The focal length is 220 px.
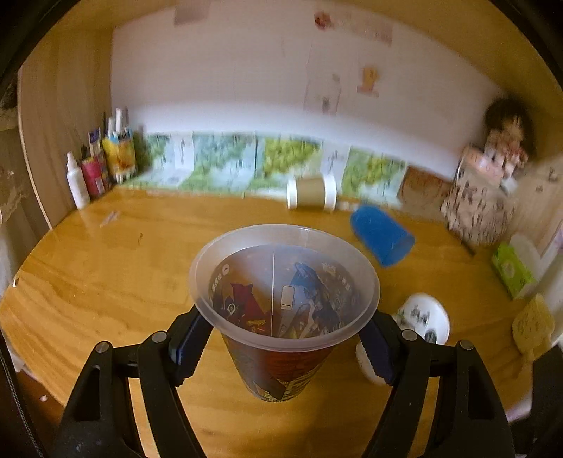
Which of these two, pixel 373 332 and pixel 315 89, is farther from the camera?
pixel 315 89

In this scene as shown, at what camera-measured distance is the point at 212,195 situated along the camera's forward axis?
0.406m

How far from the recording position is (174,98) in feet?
1.223

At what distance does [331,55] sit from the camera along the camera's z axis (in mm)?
309

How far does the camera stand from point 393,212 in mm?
440

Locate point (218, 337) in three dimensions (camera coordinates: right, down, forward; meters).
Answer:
(-0.065, 0.105, 0.198)

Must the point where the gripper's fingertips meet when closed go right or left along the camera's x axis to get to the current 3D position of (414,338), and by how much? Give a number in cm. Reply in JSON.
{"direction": "right", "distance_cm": 5.3}

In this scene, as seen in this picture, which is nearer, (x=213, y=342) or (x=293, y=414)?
(x=293, y=414)

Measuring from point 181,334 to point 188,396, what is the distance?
13.7cm

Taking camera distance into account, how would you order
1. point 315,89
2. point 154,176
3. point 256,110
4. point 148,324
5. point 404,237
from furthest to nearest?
1. point 154,176
2. point 256,110
3. point 315,89
4. point 404,237
5. point 148,324

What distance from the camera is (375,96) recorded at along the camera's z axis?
35.3 centimetres

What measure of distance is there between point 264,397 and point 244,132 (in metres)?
0.462

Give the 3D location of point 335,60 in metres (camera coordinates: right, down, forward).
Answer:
(0.106, -0.346, 0.315)

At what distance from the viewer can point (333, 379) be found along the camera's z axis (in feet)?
0.572

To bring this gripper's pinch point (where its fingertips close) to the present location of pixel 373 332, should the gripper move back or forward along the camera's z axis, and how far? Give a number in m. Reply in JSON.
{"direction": "back", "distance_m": 0.051}

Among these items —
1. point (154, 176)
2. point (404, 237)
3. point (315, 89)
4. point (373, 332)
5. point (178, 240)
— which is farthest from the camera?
point (154, 176)

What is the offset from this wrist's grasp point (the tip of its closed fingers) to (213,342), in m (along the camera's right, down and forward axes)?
(-0.069, 0.073, 0.062)

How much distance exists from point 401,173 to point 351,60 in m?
0.288

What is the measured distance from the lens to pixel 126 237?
28.7 cm

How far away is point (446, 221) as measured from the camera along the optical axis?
1.459ft

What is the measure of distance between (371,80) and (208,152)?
397mm

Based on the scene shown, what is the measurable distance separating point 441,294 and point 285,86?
473 millimetres

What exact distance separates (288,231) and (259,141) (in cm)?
37.9

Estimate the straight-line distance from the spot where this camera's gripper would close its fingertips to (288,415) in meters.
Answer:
0.126

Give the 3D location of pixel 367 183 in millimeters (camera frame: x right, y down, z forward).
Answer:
(207, -126, 483)

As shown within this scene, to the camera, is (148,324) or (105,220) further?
(105,220)

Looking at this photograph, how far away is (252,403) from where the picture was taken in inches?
5.90
